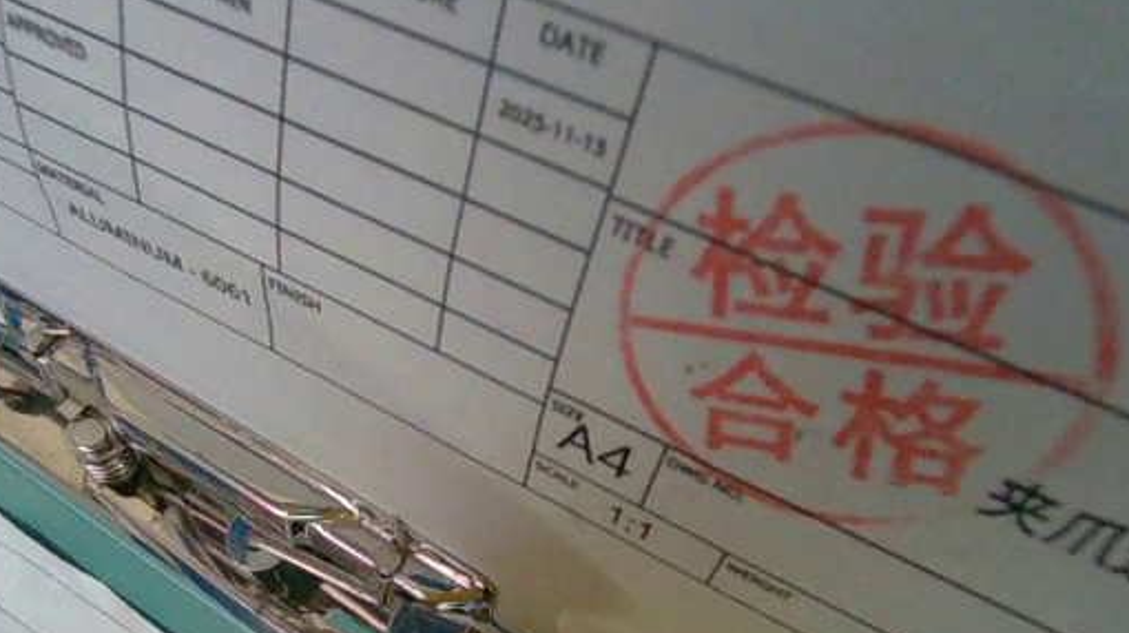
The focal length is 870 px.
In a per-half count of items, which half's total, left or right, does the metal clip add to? left
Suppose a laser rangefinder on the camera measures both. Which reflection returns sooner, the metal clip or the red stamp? the red stamp
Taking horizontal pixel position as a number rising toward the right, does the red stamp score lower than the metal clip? no
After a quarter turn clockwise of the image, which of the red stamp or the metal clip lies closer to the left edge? the metal clip
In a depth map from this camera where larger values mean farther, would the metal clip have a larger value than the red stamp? yes
